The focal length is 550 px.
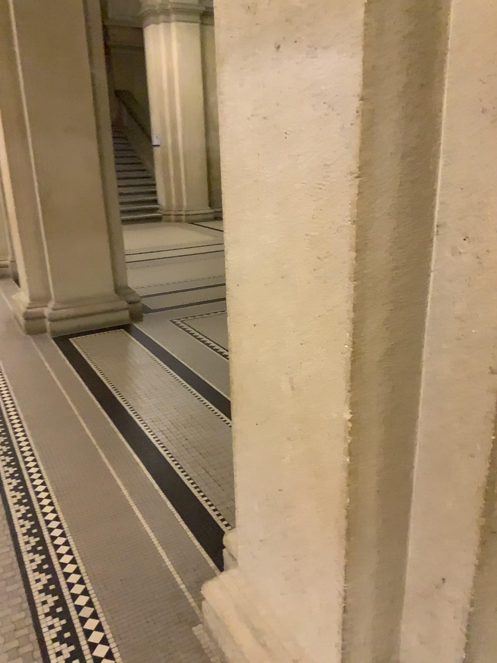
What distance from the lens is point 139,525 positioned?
7.82ft

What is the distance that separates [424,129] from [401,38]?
160 mm

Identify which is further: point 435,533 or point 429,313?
point 435,533

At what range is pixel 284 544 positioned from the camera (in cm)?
142

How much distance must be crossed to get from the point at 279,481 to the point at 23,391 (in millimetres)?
2849

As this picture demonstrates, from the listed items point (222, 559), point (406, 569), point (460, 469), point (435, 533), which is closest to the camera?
point (460, 469)

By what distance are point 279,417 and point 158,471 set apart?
1642mm

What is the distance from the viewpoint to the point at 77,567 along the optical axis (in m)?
2.16

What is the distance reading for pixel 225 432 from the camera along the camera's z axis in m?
3.18

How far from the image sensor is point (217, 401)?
3.58 m

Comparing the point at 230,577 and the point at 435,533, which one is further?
the point at 230,577

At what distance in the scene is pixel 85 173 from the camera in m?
4.74

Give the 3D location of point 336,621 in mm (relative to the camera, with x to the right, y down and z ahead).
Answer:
(206, 685, 1269)

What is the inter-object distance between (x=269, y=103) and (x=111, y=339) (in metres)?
3.80

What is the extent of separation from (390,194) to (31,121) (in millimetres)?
4208

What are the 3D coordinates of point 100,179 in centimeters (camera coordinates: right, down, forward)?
(-128, -127, 481)

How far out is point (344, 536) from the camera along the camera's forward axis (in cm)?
120

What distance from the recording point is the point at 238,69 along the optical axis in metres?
1.22

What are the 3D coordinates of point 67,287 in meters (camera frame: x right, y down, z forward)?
(-1.62, -0.33, 4.97)

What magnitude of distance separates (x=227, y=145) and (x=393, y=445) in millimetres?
806

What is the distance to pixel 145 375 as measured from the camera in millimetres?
3963

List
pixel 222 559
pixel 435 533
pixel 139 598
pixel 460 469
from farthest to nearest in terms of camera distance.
pixel 222 559, pixel 139 598, pixel 435 533, pixel 460 469

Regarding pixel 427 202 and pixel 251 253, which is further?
pixel 251 253
